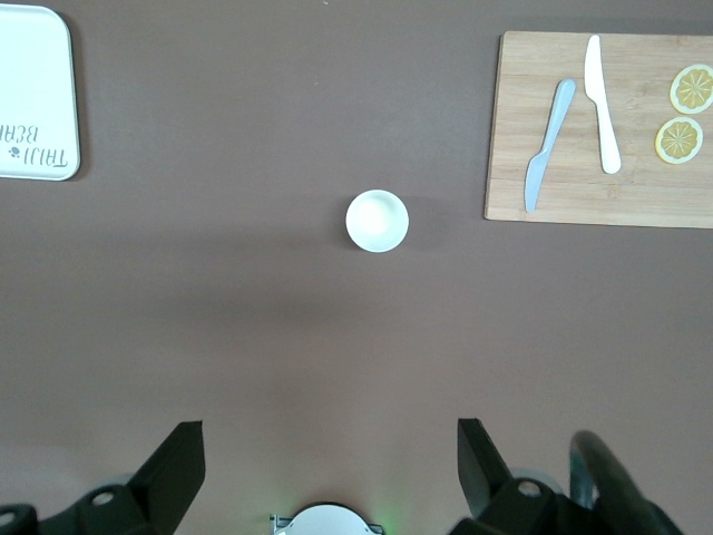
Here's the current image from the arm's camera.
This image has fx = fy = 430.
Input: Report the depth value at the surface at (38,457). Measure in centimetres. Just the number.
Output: 70.6
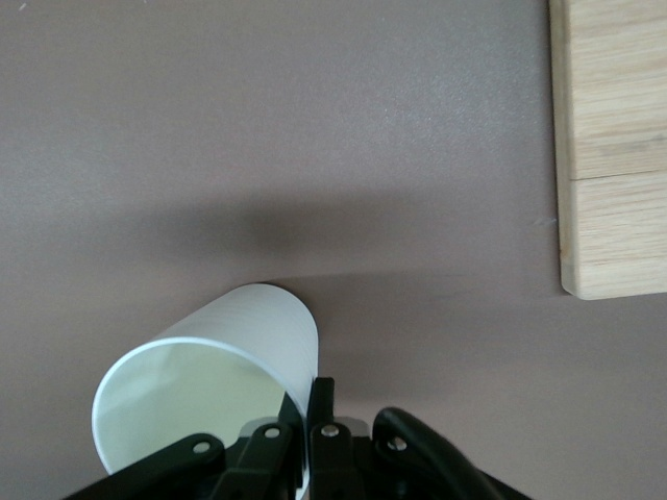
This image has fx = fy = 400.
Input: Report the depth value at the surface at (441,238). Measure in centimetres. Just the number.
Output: 19.6
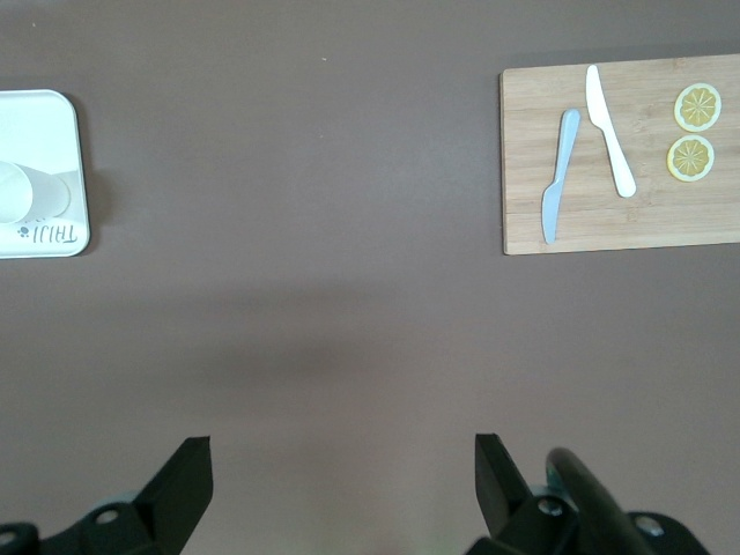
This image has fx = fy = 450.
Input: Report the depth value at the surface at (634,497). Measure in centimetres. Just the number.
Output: 65.4
